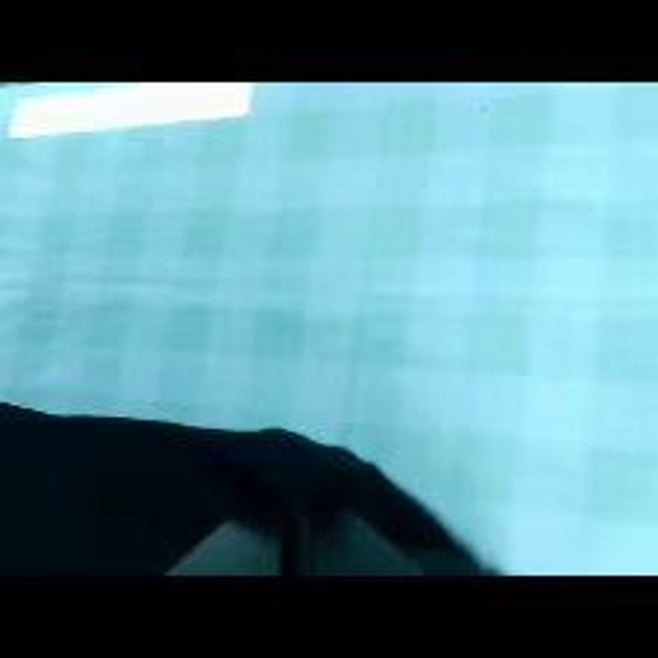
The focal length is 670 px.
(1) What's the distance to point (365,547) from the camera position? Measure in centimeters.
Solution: 14.4
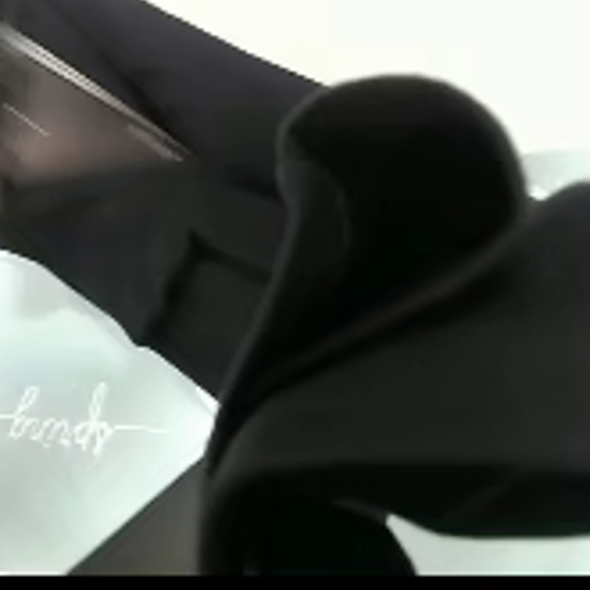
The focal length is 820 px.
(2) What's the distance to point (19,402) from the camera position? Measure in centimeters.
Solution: 55.7
